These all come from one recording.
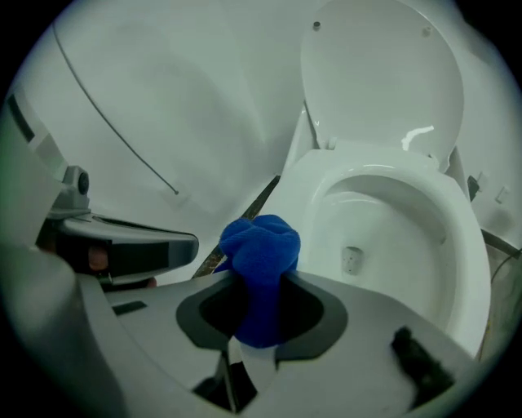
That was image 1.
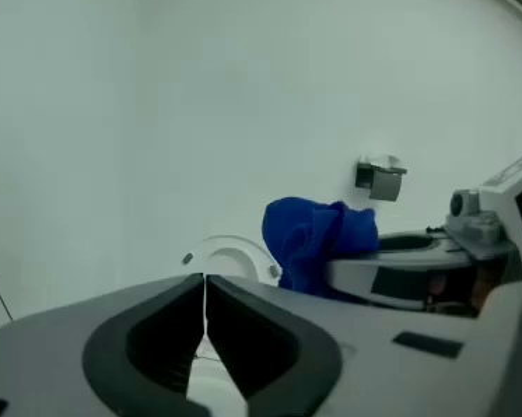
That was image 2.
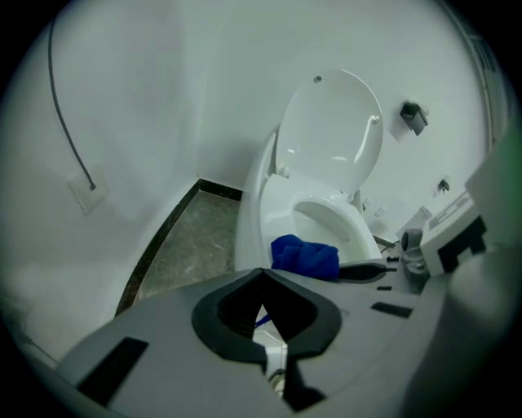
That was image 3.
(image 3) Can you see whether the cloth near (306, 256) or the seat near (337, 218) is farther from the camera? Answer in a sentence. Seen from the camera, of the cloth near (306, 256) and the seat near (337, 218) the further one is the seat.
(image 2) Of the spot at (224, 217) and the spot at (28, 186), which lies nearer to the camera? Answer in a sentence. Of the spot at (224, 217) and the spot at (28, 186), nearest the camera position is the spot at (28, 186).
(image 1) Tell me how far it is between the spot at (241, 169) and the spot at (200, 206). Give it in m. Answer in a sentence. The spot at (241, 169) and the spot at (200, 206) are 0.287 meters apart.
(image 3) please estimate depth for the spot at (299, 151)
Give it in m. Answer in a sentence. Along the camera's viewing axis, the spot at (299, 151) is 0.344 meters out.
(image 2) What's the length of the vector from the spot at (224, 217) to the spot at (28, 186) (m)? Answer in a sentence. The straight-line distance between the spot at (224, 217) and the spot at (28, 186) is 0.726 meters.
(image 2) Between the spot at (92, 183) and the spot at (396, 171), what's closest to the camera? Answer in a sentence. For the spot at (92, 183) versus the spot at (396, 171), closer to the camera is the spot at (92, 183).
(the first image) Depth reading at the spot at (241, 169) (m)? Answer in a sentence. The estimated depth of the spot at (241, 169) from the camera is 0.650 meters.
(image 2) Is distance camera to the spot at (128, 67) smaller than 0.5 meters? nope
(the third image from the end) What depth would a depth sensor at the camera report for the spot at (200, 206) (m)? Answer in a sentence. Judging by eye, the spot at (200, 206) is 0.513 meters from the camera.
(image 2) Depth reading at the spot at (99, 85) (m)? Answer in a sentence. The distance from the camera to the spot at (99, 85) is 0.555 meters.
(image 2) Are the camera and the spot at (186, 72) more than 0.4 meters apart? yep
